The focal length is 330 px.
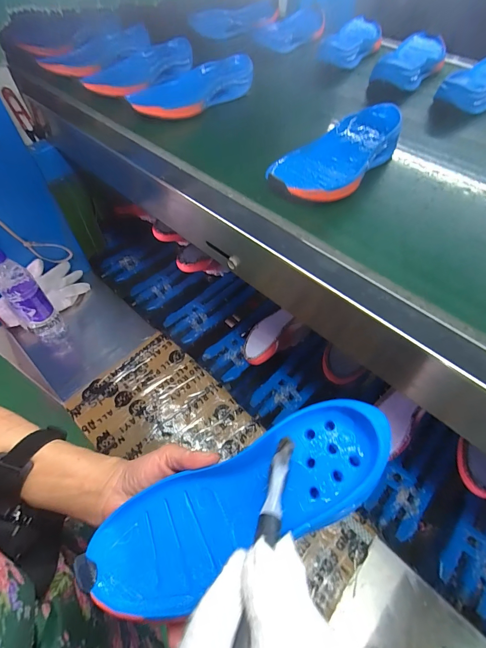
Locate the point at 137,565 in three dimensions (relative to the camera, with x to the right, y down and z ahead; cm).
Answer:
(-7.9, 18.2, 24.9)

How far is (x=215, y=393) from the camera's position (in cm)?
66.1

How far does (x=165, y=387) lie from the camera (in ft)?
2.20

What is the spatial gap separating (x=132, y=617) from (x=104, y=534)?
2.34 inches

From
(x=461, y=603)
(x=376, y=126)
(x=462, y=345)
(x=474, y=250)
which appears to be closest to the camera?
(x=462, y=345)

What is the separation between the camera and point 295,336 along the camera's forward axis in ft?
2.49

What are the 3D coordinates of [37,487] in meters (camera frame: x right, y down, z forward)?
(-0.186, 0.148, 0.299)

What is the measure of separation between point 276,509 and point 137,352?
1.870 feet

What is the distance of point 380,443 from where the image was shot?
9.32 inches

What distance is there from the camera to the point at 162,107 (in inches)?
19.75

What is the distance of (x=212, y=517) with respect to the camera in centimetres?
25.7

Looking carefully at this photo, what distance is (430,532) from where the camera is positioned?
3.091 feet

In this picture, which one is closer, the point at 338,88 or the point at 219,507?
the point at 219,507

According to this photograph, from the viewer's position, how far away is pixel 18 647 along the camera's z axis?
206mm

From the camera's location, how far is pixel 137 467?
295 mm

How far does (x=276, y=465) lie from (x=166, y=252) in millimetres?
786

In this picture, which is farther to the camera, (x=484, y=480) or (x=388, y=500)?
(x=388, y=500)

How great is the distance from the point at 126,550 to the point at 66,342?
607 mm

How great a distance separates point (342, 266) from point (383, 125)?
26.4 cm

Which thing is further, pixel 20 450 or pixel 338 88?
pixel 338 88

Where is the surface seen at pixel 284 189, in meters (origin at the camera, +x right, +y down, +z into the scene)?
(0.048, -0.155, 0.383)

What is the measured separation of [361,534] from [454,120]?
689mm

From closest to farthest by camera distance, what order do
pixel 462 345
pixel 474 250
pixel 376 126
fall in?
pixel 462 345
pixel 474 250
pixel 376 126
